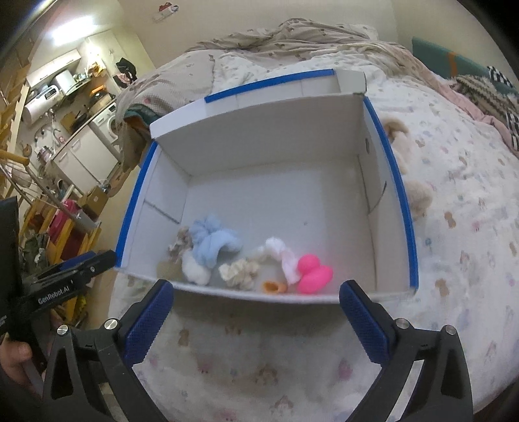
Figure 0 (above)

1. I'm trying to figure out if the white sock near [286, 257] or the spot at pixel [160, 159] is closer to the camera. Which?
The white sock near [286, 257] is nearer.
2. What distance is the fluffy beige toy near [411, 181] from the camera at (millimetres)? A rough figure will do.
The fluffy beige toy near [411, 181] sits about 210 mm away.
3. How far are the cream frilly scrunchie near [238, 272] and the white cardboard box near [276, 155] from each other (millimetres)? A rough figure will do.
Best guess: 197 mm.
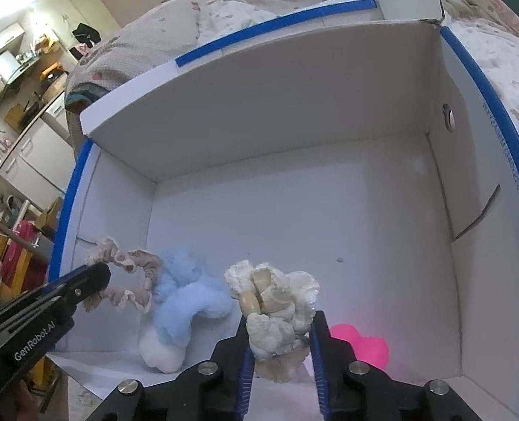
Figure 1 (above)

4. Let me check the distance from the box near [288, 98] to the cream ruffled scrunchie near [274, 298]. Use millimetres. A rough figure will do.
It's about 159 mm.
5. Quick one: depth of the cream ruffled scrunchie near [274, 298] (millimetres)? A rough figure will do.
Approximately 108 mm.
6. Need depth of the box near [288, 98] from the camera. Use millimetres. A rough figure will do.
Close to 199 mm.
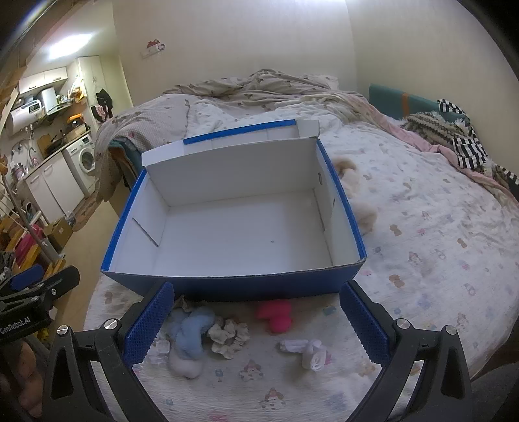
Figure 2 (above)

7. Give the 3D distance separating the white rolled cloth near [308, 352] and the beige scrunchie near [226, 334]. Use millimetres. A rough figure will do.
Just about 102 mm.
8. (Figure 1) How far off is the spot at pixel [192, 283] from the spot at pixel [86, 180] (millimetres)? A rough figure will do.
I'd say 163 mm.
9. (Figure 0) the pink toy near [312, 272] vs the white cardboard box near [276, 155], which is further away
The white cardboard box is deeper.
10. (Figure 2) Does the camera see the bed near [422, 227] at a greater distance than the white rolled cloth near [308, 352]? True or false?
true
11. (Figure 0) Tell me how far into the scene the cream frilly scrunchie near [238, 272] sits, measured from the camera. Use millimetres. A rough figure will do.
Approximately 238 mm.
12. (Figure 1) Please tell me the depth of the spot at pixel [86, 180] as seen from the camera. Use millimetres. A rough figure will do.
That's 232 mm.
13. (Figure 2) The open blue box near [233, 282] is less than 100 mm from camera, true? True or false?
false
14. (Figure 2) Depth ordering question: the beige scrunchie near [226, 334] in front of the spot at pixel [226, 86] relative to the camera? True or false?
true
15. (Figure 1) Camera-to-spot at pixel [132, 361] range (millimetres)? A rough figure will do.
I'd say 194 mm.
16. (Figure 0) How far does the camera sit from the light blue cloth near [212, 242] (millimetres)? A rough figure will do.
252 mm, roughly.
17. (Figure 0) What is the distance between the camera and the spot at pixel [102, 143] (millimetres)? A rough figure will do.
It's roughly 1904 mm from the lens.
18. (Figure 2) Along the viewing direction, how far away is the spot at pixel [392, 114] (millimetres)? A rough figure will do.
963 mm from the camera.
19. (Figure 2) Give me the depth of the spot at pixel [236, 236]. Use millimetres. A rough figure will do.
Approximately 357 mm.
